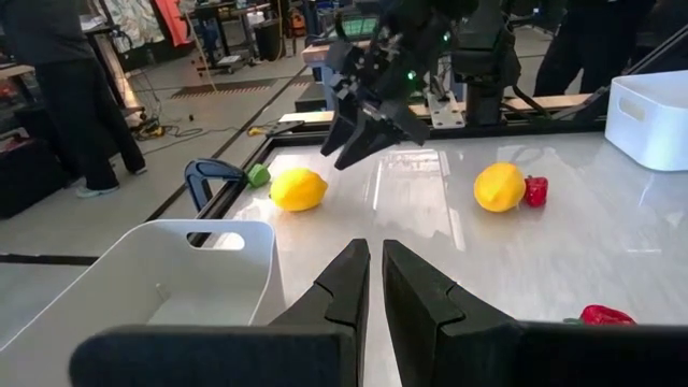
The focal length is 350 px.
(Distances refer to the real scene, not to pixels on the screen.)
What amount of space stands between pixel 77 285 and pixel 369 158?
0.390 m

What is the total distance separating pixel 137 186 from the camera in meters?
2.498

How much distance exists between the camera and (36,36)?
2.083 m

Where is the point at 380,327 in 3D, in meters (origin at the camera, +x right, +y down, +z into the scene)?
(0.027, 0.106, 0.283)

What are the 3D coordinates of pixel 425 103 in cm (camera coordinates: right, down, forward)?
(15.6, -18.5, 69.2)

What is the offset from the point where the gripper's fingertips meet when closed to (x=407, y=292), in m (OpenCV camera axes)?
(0.003, 0.002, -0.035)

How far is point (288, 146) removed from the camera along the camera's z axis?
0.615m

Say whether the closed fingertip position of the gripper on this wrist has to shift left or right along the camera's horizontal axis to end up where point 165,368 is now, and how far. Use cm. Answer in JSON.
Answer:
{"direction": "left", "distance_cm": 2.9}

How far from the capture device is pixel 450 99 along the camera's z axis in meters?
0.662

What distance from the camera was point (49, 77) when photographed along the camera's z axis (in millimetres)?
2212

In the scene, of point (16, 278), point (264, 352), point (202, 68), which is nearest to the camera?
point (264, 352)

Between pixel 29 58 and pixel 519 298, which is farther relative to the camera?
pixel 29 58

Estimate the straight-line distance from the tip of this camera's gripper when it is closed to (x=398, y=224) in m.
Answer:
0.290

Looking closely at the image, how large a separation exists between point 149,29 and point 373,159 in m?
4.959

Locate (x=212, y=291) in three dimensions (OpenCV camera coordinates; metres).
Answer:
(-0.128, 0.091, 0.332)

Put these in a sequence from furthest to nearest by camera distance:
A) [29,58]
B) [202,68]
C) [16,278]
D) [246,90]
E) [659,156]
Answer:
1. [202,68]
2. [246,90]
3. [29,58]
4. [16,278]
5. [659,156]

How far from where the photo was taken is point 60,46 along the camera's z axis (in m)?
2.188

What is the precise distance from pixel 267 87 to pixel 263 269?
168.68 inches

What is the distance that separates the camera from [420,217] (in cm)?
40.0

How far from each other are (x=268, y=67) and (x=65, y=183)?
10.584 feet

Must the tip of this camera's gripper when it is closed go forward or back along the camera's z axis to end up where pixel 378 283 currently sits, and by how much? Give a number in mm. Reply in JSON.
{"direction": "forward", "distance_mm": 214}

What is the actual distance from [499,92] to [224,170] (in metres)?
0.427

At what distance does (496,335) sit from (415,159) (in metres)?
0.490

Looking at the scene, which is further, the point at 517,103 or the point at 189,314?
the point at 517,103

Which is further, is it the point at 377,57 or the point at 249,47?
the point at 249,47

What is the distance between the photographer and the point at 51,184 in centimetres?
256.9

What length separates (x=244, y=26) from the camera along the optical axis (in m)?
5.000
